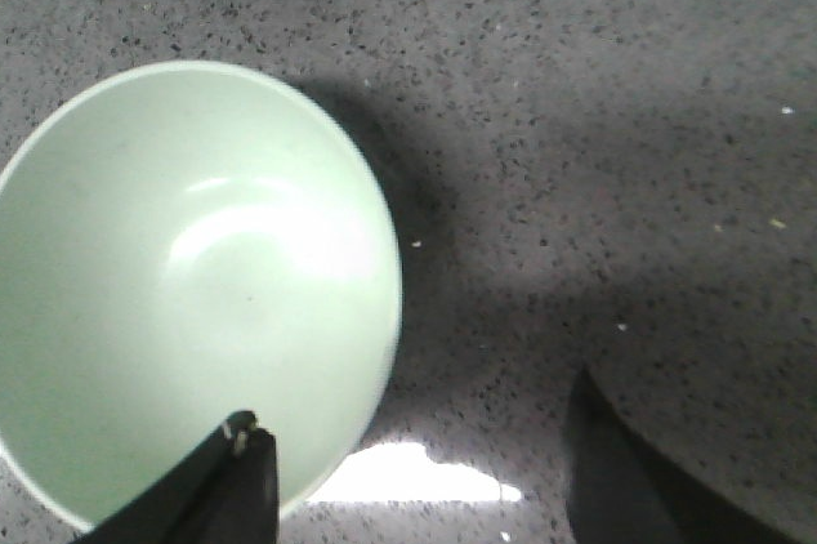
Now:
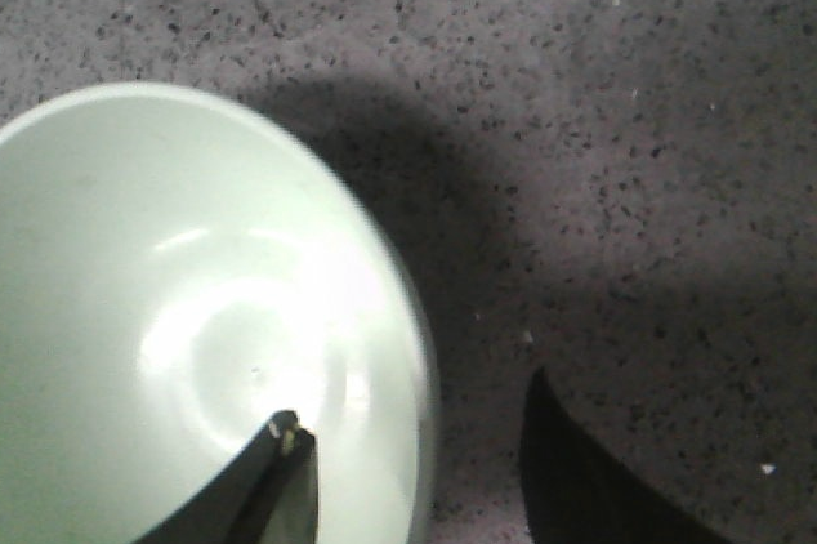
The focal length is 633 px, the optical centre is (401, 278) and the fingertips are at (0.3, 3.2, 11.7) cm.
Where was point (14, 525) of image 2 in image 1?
[55, 431]
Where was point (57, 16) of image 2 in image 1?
[75, 40]
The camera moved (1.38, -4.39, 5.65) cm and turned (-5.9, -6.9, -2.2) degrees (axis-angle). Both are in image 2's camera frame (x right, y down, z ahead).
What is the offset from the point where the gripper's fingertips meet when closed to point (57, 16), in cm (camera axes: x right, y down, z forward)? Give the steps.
In image 1: (75, 40)
Lens distortion: small
Without the rotation = (75, 40) rotated by (5.9, 6.9, 2.2) degrees = (164, -34)
Disparity in x = 164 - 57 = 107 px
Pixels from centre = 164 - 401 = -237 px
Depth = (focal length * move right - pixels from centre * move ahead) / disparity = (633 * 1.38 - (-237) * 5.65) / 107 = (873.54 - (-1339.05)) / 107 = 2212.59 / 107 = 20.7 cm
Right of the camera: about -11.1 cm
Down from the camera: about -8.5 cm
From the fingertips = (right, down, depth) - fingertips = (-11.1, -8.5, 20.7) - (0.3, 3.2, 11.7) = (-11.4, -11.7, 9.0) cm
Between the fingers? no
